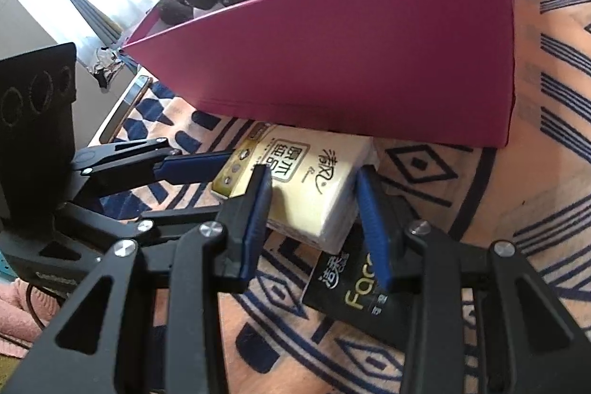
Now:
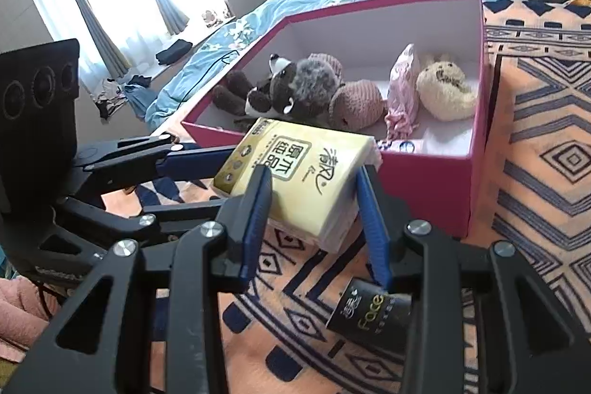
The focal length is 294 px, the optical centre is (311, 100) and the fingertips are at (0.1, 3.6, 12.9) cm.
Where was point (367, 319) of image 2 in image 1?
[359, 291]
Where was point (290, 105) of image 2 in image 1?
out of view
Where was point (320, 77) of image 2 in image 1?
out of view
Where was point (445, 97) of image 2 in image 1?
out of view
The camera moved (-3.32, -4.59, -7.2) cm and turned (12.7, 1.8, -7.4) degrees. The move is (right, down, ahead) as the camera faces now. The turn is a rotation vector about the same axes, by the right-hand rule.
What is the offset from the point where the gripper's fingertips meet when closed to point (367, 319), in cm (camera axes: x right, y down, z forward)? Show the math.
In image 1: (359, 291)
Lens distortion: too large to triangulate
Depth by eye ≈ 15.7 cm
Right of the camera ≈ 3.8 cm
Down from the camera ≈ 15.1 cm
Offset = (right, down, depth) − fingertips = (3.8, 15.1, 15.7) − (0.1, 3.6, 12.9) = (3.7, 11.5, 2.8) cm
Between the fingers? no
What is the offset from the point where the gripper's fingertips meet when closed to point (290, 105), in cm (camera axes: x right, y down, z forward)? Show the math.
In image 1: out of view, so can't triangulate
Depth by eye ≈ 26.8 cm
Right of the camera = (x − centre x) × depth / focal length = (290 − 311) × 26.8 / 294 = -1.9 cm
Down from the camera = (y − centre y) × depth / focal length = (105 − 100) × 26.8 / 294 = 0.5 cm
Offset = (right, down, depth) − fingertips = (-1.9, 0.5, 26.8) − (0.1, 3.6, 12.9) = (-2.0, -3.1, 13.9) cm
Between the fingers? no
